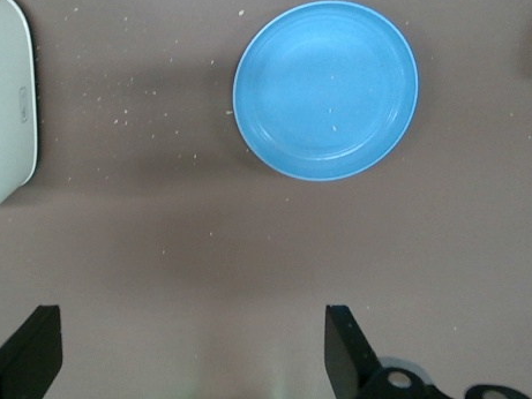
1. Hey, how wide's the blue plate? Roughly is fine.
8 in
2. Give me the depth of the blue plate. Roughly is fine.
20 in
